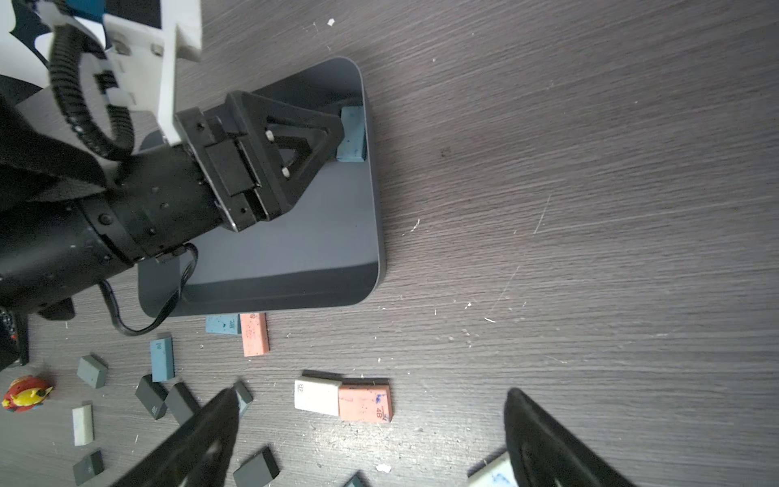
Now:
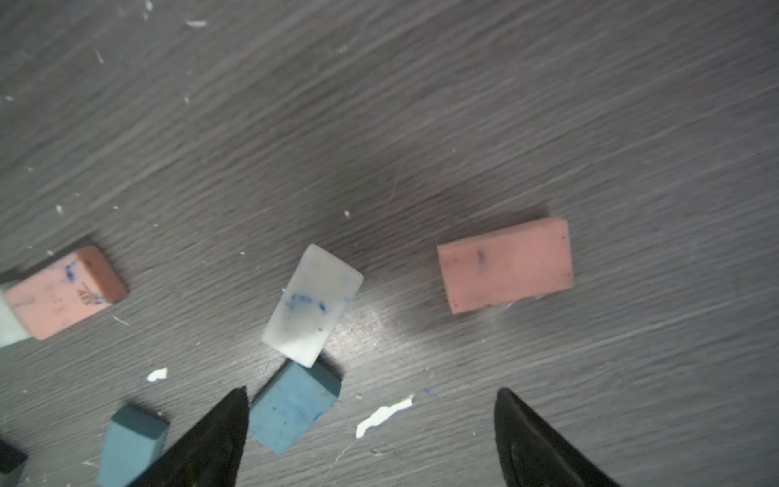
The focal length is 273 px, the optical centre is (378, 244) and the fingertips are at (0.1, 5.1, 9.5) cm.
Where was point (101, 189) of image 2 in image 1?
[405, 362]
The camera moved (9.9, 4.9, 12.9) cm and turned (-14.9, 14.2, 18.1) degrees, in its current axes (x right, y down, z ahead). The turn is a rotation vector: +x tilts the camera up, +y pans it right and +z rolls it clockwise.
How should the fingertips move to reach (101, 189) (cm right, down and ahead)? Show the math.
In image 1: (405, 362)
Lens distortion: small
Without the rotation = (405, 362) rotated by (14.9, -14.2, -18.1) degrees = (360, 282)
Parallax in x = 360 - 101 = 259 px
Pixels from centre = 360 - 378 = -18 px
Depth = (focal length * move right - pixels from centre * move ahead) / parallax = (273 * 9.9 - (-18) * 12.9) / 259 = (2702.7 - (-232.2)) / 259 = 2934.9 / 259 = 11.3 cm
Right of the camera ~ -11.5 cm
Down from the camera ~ -2.1 cm
Offset = (right, down, depth) - fingertips = (-11.5, -2.1, 11.3) - (0.1, 5.1, 9.5) = (-11.6, -7.2, 1.8) cm
Would the fingertips close on that exact spot? no
